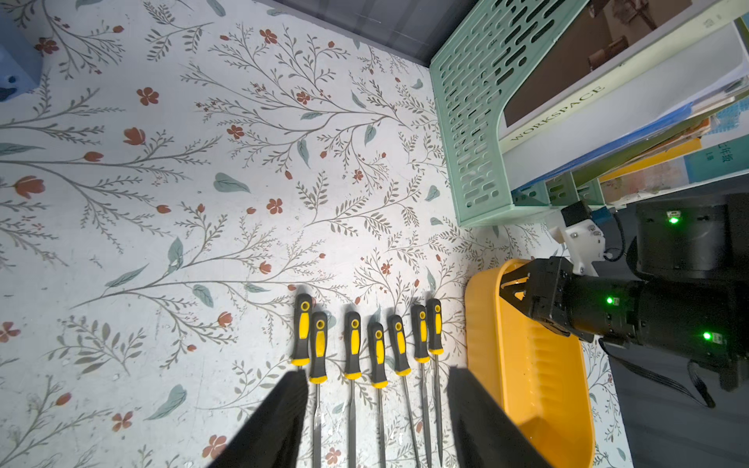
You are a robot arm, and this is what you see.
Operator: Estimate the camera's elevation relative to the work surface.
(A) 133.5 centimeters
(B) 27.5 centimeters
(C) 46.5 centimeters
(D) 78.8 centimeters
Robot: (B) 27.5 centimeters
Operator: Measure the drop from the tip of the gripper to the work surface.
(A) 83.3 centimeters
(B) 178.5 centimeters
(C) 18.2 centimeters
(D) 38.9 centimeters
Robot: (C) 18.2 centimeters
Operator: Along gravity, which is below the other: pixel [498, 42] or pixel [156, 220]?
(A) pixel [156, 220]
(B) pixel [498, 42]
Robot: (A) pixel [156, 220]
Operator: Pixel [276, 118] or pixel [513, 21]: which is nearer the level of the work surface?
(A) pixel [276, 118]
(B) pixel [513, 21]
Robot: (A) pixel [276, 118]
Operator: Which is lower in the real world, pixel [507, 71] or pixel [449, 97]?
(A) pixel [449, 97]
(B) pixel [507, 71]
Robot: (A) pixel [449, 97]
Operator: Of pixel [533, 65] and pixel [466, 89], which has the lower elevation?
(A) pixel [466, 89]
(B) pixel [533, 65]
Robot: (A) pixel [466, 89]
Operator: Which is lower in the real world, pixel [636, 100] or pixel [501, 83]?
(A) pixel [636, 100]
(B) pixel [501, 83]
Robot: (B) pixel [501, 83]
